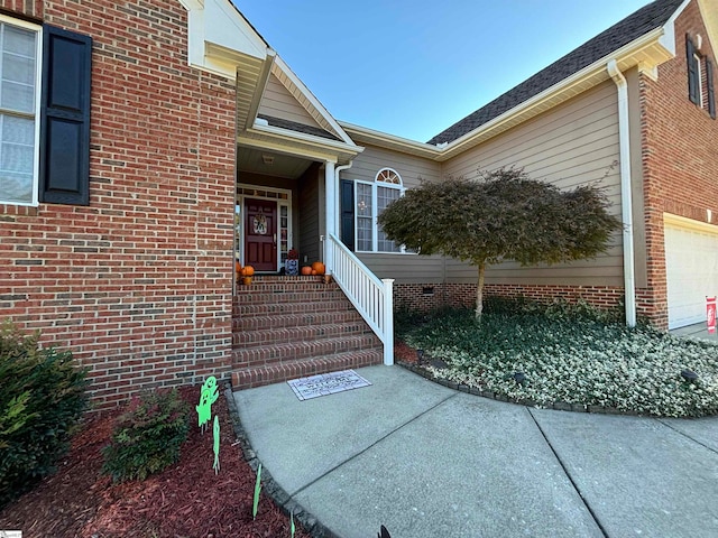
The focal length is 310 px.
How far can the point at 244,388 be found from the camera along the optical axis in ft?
11.4

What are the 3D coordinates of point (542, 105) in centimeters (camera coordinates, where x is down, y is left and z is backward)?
(-339, -381, -638)

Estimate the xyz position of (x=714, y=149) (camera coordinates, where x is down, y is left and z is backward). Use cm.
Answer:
(-267, -793, -686)

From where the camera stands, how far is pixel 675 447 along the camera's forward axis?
2441 millimetres

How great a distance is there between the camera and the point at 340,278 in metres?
5.91

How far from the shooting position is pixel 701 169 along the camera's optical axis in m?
6.41

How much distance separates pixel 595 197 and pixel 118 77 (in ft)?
21.4

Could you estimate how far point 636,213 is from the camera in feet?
17.0

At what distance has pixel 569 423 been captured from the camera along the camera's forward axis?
286 centimetres

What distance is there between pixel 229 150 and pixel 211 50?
3.59 feet

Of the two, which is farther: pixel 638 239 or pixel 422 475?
pixel 638 239

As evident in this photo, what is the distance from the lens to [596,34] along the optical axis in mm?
7301

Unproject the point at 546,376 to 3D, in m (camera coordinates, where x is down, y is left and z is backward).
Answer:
(1.24, -2.17, -3.55)

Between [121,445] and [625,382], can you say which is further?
[625,382]

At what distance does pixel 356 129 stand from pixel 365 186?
132cm

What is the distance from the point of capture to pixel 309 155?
6.17 meters

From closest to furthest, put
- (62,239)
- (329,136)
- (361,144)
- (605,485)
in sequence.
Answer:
(605,485) < (62,239) < (329,136) < (361,144)

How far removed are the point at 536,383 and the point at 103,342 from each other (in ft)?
14.9

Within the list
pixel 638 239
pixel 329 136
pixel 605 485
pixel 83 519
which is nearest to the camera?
pixel 83 519

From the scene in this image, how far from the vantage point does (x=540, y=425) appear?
2799 mm

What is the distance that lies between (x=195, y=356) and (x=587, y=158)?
731 centimetres

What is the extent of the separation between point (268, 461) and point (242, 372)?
1.46 meters

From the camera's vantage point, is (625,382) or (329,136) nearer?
(625,382)
